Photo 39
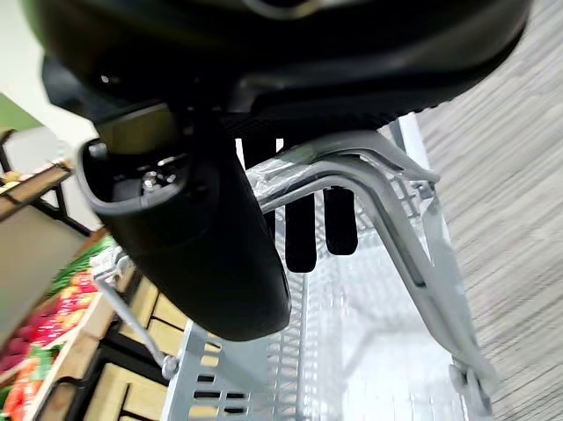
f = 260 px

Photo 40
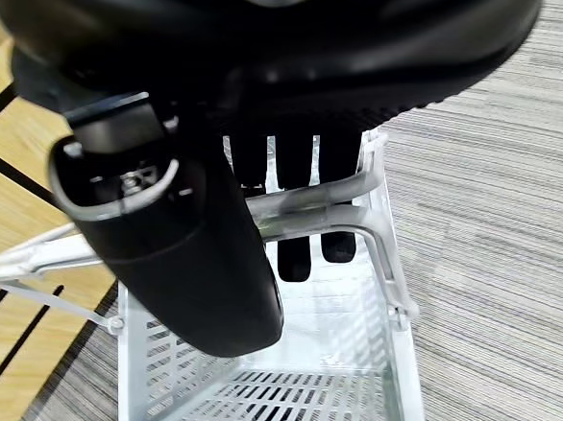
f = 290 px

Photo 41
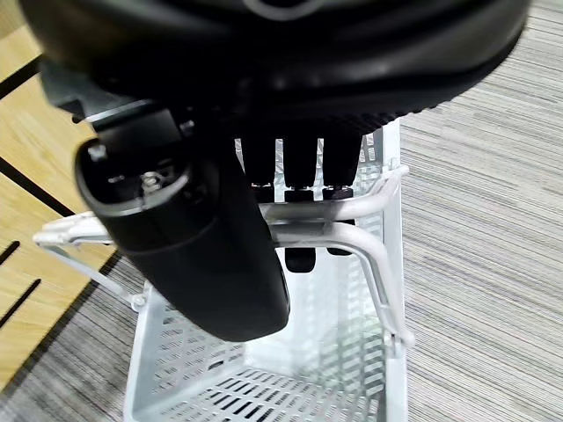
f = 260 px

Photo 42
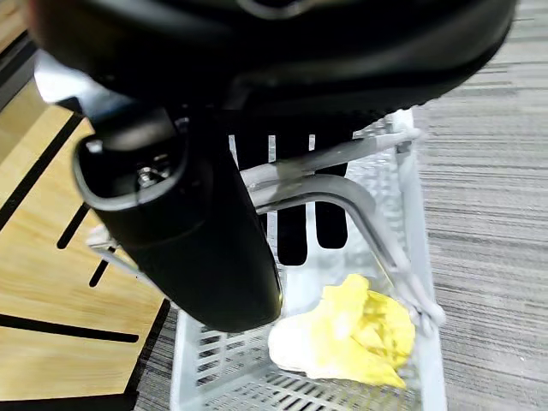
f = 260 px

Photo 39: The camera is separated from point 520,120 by 0.96 metres.
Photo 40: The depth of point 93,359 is 0.65 metres.
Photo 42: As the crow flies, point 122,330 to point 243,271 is 0.62 metres.
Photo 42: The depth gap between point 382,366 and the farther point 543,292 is 0.20 metres.
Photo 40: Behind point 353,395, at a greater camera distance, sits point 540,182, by 0.38 metres.
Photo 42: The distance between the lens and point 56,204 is 0.43 metres.
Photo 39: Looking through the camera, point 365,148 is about 0.08 metres away.
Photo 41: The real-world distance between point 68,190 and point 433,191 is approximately 0.88 metres.
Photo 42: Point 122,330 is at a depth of 0.56 metres.
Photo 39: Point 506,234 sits 0.75 metres from the camera.
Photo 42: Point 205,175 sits 0.06 metres from the camera.
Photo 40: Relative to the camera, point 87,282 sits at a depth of 0.57 metres.
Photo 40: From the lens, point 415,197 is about 0.71 metres away.
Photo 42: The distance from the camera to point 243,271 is 0.08 metres.
